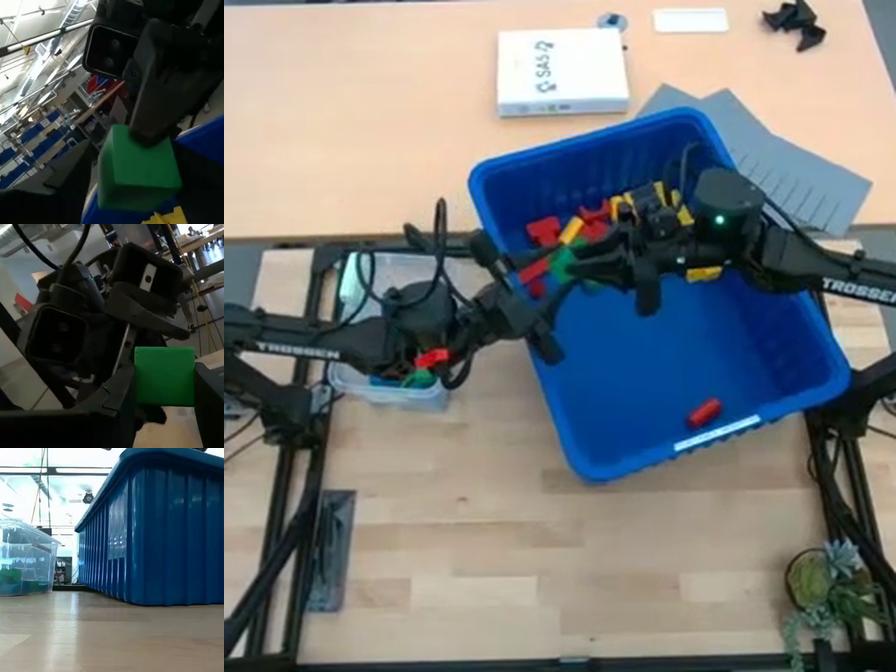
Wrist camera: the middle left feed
measured depth of the green block near 163,376: 3.7 inches
z offset the point at 193,340 from the point at 159,389: 89.6 inches
real distance the point at 144,436 to the point at 159,389: 21.8 inches
the point at 195,328 observed depth: 101.5 inches
